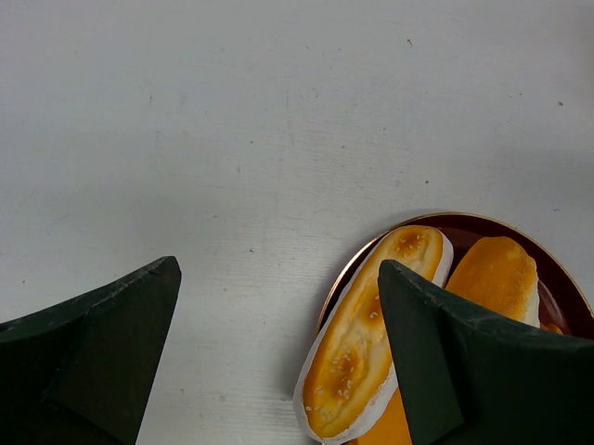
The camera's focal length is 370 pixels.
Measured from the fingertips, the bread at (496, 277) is 220 mm away.
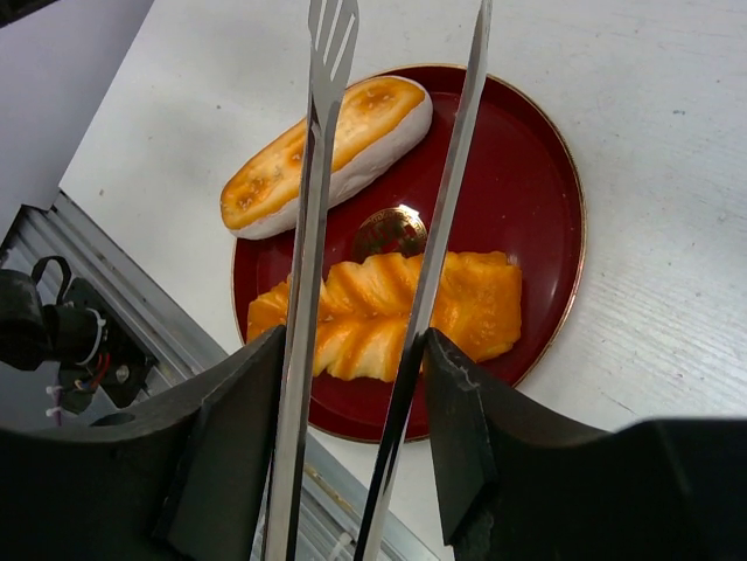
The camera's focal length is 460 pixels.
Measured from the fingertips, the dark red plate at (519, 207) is 230 mm away.
